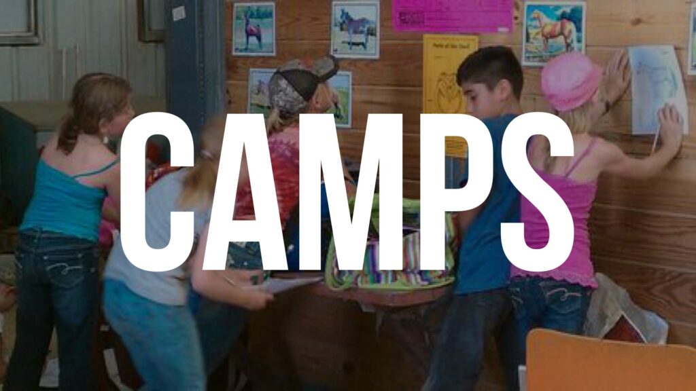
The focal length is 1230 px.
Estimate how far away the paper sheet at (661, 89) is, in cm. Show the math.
Edges: (653, 45), (656, 134)
Physical span: about 27.6 cm
Span in pixels = sqrt((656 - 653)^2 + (134 - 45)^2) = 89 px
Distance from the camera = focal length * physical span / span in pixels = 1230 * 27.6 / 89 = 381.4 cm
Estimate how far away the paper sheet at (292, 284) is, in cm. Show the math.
Edges: (263, 282), (322, 280)
Physical span: about 18.6 cm
Span in pixels = sqrt((322 - 263)^2 + (282 - 280)^2) = 59 px
Distance from the camera = focal length * physical span / span in pixels = 1230 * 18.6 / 59 = 387.8 cm
